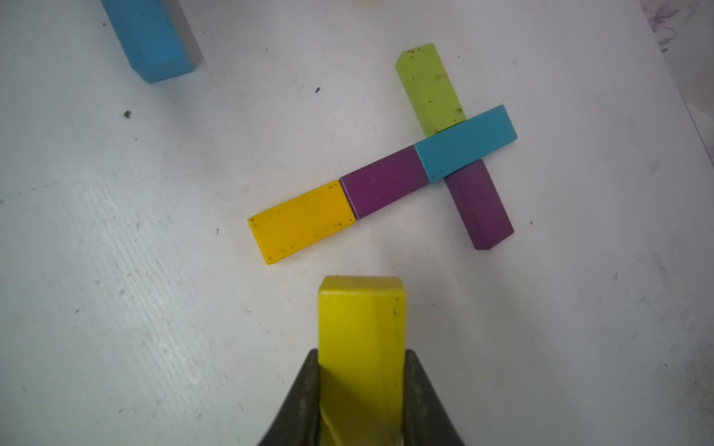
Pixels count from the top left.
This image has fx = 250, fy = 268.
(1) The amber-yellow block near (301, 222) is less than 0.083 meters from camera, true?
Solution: no
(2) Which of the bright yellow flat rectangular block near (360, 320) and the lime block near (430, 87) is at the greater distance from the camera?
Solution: the lime block
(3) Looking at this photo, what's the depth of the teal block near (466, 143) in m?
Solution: 0.195 meters
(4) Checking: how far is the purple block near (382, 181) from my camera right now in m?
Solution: 0.174 meters
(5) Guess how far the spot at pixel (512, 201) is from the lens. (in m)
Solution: 0.218 meters
